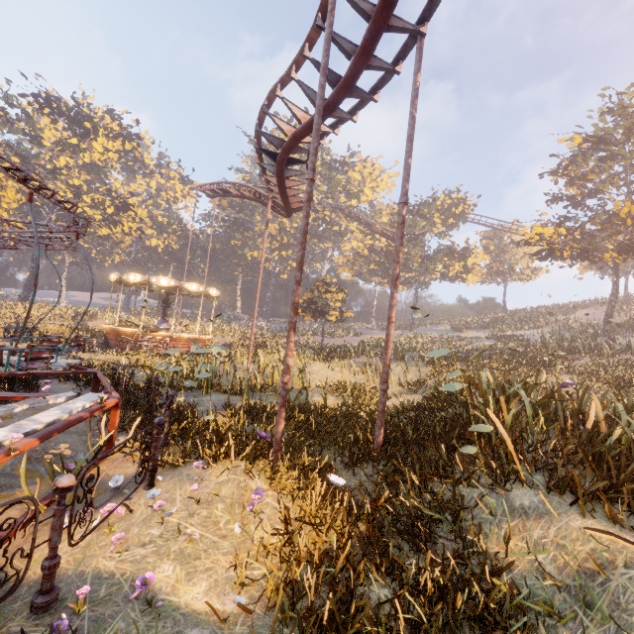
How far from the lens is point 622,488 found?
11.6 feet

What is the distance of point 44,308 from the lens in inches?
1502

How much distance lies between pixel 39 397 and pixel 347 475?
574 cm

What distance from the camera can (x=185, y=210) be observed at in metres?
74.1

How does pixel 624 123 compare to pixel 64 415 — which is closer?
pixel 64 415

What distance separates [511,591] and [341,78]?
33.6 ft

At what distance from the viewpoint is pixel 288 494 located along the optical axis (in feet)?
16.6

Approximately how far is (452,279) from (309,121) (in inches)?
1598

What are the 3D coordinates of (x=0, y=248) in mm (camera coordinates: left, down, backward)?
(6778, -1474, -6789)

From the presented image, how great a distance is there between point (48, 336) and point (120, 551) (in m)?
4.72

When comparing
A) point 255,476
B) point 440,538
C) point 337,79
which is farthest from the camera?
point 337,79

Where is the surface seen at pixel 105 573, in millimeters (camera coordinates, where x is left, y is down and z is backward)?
(2293, 2777, -3438)

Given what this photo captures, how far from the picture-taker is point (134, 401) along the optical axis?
909cm

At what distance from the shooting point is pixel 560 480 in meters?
3.60

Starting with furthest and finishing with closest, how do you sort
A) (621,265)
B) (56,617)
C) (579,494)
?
(621,265) → (579,494) → (56,617)

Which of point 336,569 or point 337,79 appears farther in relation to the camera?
point 337,79

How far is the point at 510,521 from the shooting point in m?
3.70

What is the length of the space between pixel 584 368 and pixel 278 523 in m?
18.6

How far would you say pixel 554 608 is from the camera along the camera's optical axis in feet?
9.94

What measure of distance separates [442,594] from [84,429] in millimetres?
7366

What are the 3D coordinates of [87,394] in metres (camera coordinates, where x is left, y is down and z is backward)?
(4.15, 1.41, -5.74)

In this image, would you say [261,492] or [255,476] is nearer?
[261,492]

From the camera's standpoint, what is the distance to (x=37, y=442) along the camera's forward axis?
3.80 m
